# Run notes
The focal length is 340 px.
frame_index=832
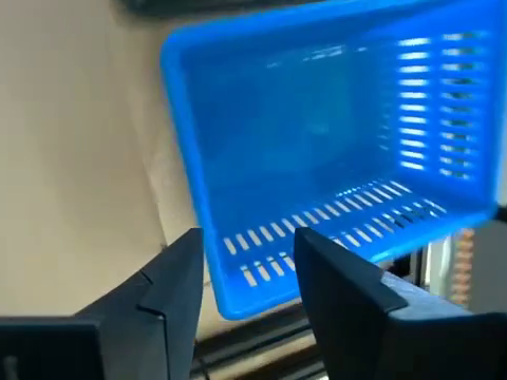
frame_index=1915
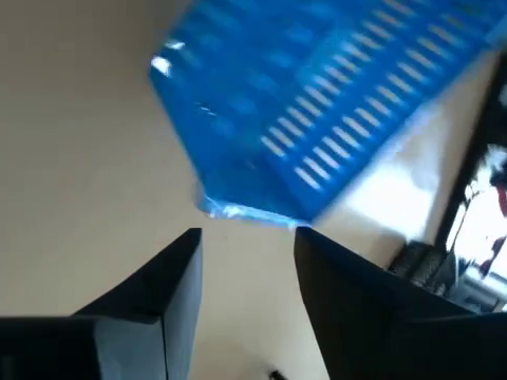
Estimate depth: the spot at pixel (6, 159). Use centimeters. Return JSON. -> {"result_cm": 11.4}
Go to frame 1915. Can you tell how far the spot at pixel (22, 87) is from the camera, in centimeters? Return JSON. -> {"result_cm": 10.9}
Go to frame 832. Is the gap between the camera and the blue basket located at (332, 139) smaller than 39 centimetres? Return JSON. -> {"result": true}
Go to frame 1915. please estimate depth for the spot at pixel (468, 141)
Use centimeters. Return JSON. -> {"result_cm": 46.1}
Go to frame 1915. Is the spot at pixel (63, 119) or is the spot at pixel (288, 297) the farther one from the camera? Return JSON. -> {"result": "spot at pixel (288, 297)"}
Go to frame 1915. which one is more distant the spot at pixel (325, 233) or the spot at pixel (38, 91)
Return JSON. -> {"result": "spot at pixel (325, 233)"}
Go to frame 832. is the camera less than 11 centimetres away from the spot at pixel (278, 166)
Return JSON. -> {"result": false}
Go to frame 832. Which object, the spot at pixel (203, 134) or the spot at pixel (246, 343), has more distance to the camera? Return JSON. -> {"result": "spot at pixel (246, 343)"}
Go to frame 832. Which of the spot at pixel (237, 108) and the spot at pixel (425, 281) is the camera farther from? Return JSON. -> {"result": "spot at pixel (425, 281)"}
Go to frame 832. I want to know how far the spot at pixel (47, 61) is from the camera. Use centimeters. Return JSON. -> {"result_cm": 17.9}
